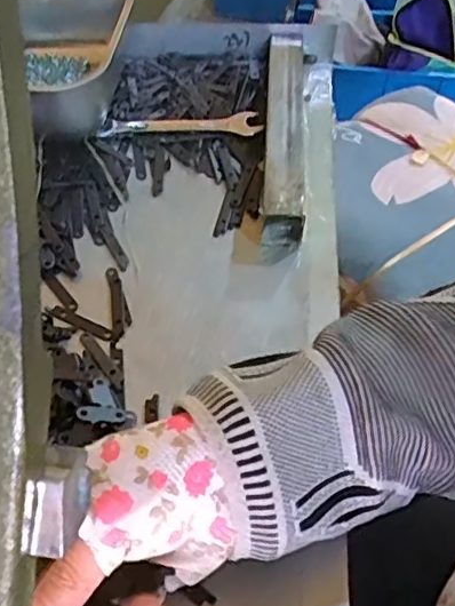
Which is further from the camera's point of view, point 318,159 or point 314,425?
point 318,159

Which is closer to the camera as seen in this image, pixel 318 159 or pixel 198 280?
pixel 198 280

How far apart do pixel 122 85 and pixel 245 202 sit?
0.607 ft

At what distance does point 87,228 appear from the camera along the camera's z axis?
1.639 ft

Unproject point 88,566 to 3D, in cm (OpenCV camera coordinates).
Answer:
(-5.7, 10.8, 26.4)

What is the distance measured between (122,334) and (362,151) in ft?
2.094

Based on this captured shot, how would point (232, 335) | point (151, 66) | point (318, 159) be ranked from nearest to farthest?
1. point (232, 335)
2. point (318, 159)
3. point (151, 66)

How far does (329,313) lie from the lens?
0.450 metres

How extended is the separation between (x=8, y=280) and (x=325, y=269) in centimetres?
37.1

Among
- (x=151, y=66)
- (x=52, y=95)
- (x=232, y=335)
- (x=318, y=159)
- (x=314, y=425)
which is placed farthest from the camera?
(x=151, y=66)

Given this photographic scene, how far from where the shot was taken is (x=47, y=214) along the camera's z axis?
19.66 inches

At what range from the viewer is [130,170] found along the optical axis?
544 mm

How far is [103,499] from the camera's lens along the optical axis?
0.268 m

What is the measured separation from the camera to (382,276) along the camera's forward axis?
0.858 metres

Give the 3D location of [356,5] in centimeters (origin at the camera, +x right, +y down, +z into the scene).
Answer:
(36.6, -85.5, 197.2)

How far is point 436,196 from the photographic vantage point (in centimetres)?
90.7

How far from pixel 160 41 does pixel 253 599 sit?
0.516 m

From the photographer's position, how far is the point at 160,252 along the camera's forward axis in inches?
19.19

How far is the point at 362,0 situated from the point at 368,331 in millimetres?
1882

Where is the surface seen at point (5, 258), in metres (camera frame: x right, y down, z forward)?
(-0.044, -0.009, 0.129)

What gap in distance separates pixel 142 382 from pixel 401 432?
0.556 feet

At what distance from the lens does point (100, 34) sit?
0.620m

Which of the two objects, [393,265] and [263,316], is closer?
[263,316]
